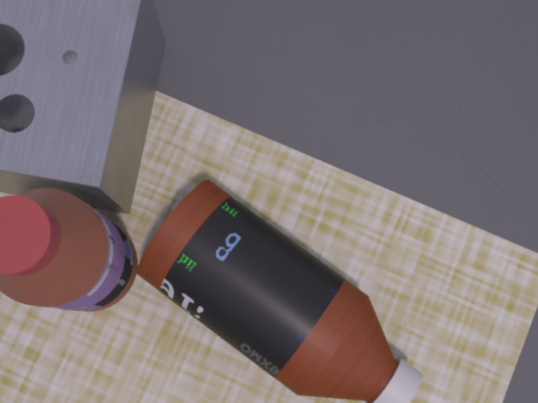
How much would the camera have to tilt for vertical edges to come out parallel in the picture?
about 80°
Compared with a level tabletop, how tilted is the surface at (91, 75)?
about 0°
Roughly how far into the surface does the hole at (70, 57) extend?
about 0.4 cm
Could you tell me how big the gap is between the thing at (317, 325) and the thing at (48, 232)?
about 0.7 cm
